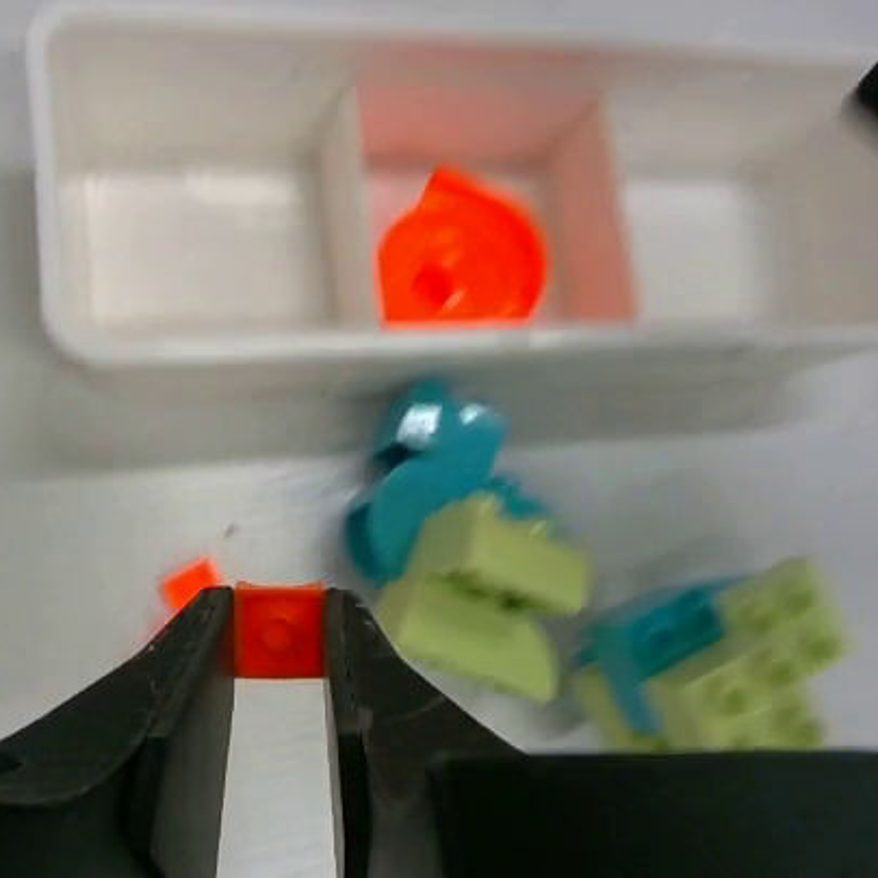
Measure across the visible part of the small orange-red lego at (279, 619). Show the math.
Physical size ≈ 1.4 cm
Opposite edges: (279, 588), (279, 677)
Apparent size = 677 - 588 = 89 px
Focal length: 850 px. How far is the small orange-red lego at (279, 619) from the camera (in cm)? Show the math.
Depth = focal length × physical size / apparent size = 850 × 1.4 / 89 = 13.4 cm
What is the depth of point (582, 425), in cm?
31.2
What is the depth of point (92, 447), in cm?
26.8
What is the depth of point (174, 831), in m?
0.078
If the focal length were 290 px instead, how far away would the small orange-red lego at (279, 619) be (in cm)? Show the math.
Depth = focal length × physical size / apparent size = 290 × 1.4 / 89 = 4.6 cm
